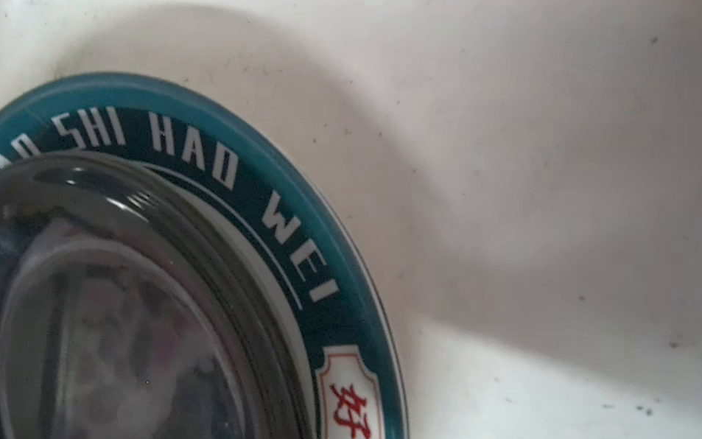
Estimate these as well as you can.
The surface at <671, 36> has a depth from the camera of 112 mm.
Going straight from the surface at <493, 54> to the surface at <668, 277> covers 58 mm.
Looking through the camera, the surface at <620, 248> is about 117 mm away.
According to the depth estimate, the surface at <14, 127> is 141 mm from the camera.
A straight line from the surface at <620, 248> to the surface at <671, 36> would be 40 mm long.
